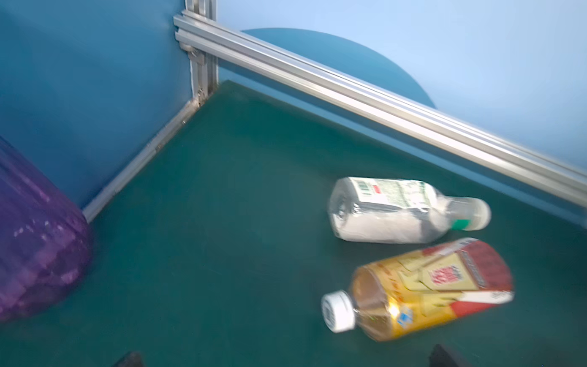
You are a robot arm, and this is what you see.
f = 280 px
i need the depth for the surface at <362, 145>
446 millimeters

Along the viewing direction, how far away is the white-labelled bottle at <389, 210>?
305 millimeters

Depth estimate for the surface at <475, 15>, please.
321 millimeters

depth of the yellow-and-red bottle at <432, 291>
251 millimeters

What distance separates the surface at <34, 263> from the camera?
201 millimeters

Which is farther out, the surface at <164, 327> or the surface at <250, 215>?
the surface at <250, 215>

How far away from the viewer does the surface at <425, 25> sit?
342 millimeters

